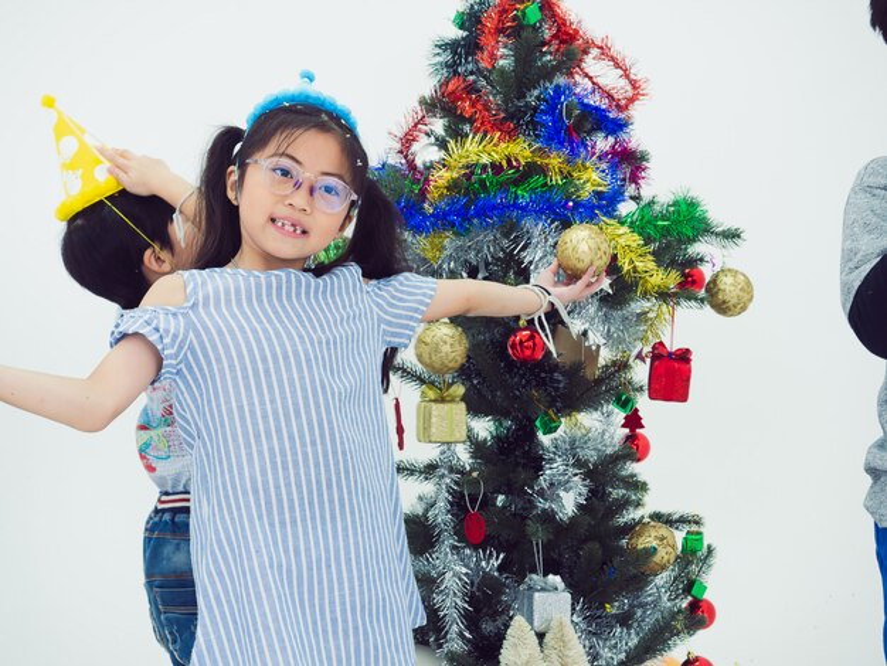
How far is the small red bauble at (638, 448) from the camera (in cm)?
158.9
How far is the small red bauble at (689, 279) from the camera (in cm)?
145.6
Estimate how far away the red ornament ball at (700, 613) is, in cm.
156.0
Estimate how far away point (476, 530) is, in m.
1.451
